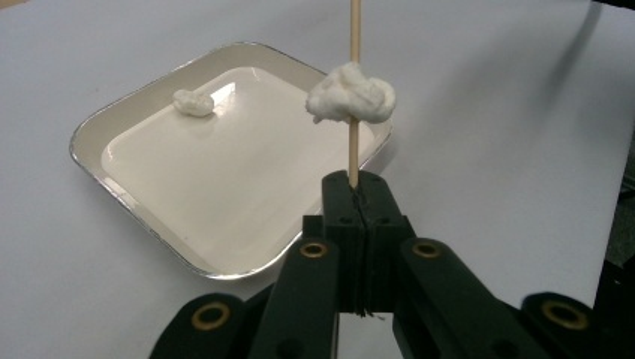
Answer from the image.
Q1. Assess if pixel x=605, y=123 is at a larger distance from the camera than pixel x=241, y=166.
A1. yes

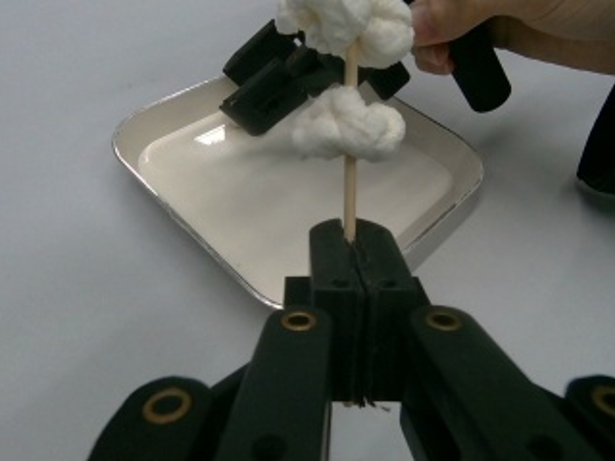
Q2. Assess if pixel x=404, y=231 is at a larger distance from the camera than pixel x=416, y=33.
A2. yes

